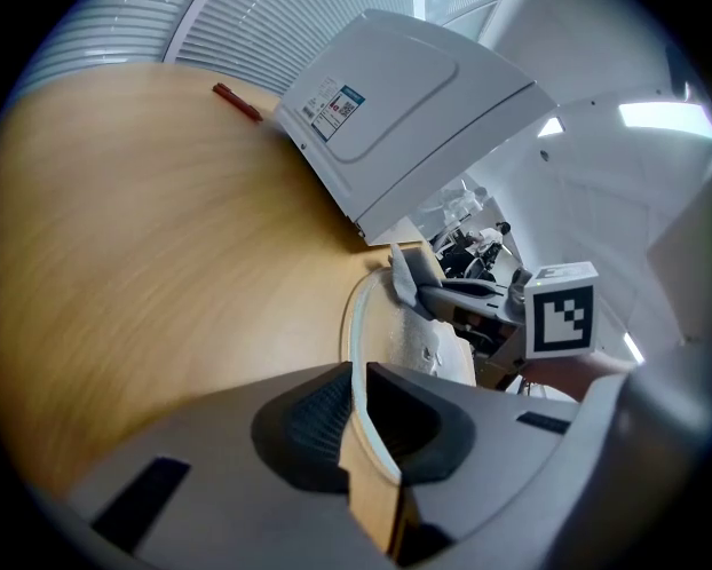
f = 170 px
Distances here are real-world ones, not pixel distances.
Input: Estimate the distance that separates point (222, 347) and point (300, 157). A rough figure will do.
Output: It comes to 27 cm.
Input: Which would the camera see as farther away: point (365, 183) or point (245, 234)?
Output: Point (365, 183) sits farther back.
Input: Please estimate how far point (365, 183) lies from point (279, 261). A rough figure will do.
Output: approx 11 cm
